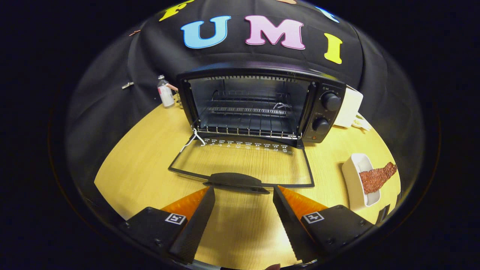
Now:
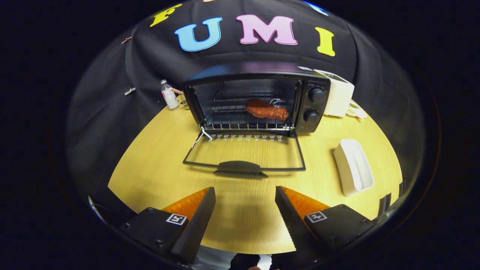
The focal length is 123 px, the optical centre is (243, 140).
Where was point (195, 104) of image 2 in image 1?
[190, 101]
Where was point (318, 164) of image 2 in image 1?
[324, 179]
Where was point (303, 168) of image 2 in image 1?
[312, 185]
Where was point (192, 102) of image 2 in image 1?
[186, 98]
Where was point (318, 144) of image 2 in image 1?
[325, 156]
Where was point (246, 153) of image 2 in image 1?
[244, 163]
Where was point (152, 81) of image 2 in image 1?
[151, 77]
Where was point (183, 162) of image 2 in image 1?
[169, 168]
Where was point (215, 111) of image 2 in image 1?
[212, 112]
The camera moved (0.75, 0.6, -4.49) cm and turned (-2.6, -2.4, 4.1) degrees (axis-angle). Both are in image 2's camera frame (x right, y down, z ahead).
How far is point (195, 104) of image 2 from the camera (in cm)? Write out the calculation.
In image 1: (190, 101)
Lens distortion: too large to triangulate
Estimated depth: about 28.1 cm
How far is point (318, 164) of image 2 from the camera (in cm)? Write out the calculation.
In image 1: (324, 179)
Lens distortion: too large to triangulate
Estimated depth: about 24.7 cm
